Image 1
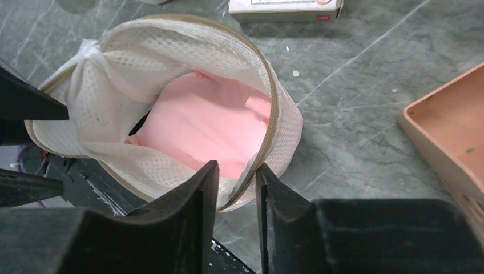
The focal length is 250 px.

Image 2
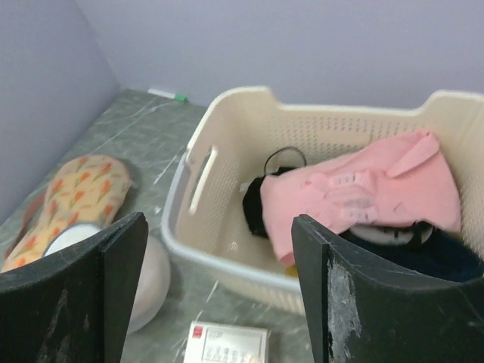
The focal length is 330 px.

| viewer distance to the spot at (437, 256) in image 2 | 15.9 inches. |
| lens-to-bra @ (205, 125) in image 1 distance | 8.7 inches. |
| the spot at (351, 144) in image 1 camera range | 9.9 inches. |
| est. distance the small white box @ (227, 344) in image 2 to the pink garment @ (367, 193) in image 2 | 11.3 inches. |
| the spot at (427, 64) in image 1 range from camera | 8.9 inches. |
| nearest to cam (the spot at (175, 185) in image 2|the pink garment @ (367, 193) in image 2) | The spot at (175, 185) in image 2. |
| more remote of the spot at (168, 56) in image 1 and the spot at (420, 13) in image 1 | The spot at (420, 13) in image 1. |
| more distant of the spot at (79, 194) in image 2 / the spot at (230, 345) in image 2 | The spot at (79, 194) in image 2. |
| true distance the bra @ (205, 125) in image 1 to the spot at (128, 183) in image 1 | 3.1 inches. |
